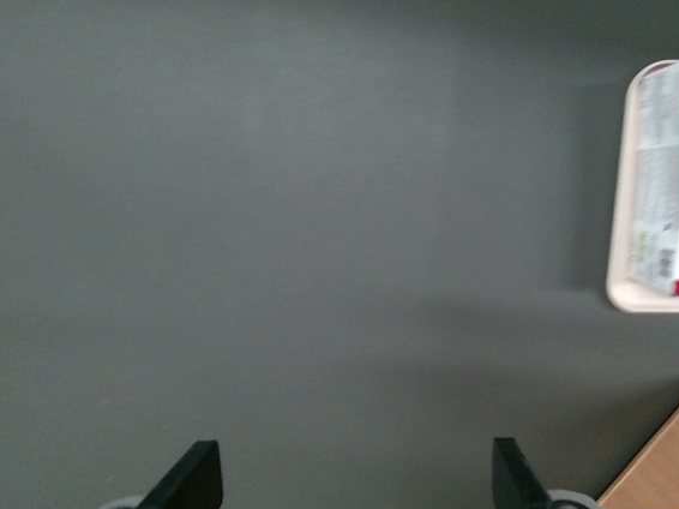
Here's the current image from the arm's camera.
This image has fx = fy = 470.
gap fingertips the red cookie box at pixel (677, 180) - 41.2 centimetres
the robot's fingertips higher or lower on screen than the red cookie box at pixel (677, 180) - lower
